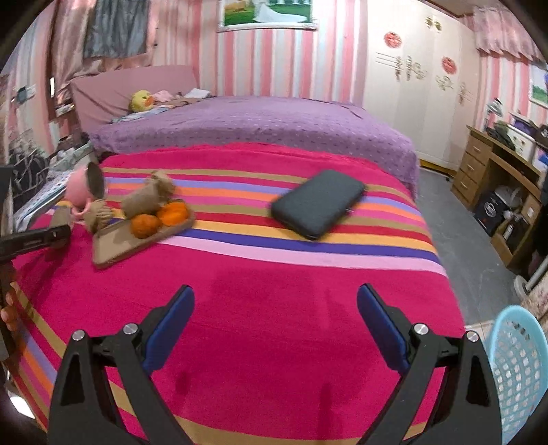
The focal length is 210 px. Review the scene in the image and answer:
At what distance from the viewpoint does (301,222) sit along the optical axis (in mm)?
240

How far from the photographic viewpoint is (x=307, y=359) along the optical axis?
0.133 m

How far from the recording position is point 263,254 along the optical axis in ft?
0.712

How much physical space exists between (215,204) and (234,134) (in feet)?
2.464

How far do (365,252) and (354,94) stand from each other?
109.72 inches

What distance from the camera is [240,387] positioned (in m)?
0.114

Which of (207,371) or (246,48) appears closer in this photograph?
(207,371)

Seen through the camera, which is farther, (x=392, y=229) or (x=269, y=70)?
(x=269, y=70)

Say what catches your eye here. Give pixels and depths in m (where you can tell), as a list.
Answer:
- black phone (317, 207): 0.261 m
- light blue mesh basket (517, 370)
- purple blanket (257, 123): 0.911 m
- wooden desk (497, 178)

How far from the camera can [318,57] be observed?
2018 millimetres

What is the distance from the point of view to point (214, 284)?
0.607ft

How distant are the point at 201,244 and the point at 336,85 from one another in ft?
9.333

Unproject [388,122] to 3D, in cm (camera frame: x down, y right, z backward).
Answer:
(-111.0, 124.0, -185.6)

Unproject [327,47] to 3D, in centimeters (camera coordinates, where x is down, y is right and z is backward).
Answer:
(-224.5, 66.5, -190.9)

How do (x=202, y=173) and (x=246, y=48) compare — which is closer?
(x=202, y=173)

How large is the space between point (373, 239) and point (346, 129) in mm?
800

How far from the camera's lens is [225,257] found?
0.695ft

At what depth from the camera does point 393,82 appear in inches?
61.72
